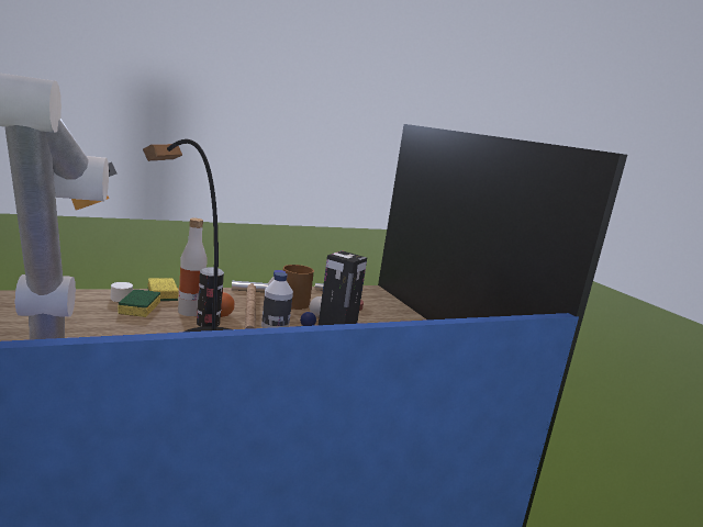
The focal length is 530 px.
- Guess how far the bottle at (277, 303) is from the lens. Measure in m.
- I'd say 1.23 meters.
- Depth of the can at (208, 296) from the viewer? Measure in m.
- I'd say 1.18 meters.
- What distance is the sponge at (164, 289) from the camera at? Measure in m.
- Estimated at 1.33 meters.
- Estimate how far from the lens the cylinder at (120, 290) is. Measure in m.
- Around 1.28 meters.
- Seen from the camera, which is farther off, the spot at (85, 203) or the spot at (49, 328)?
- I'd go with the spot at (85, 203).
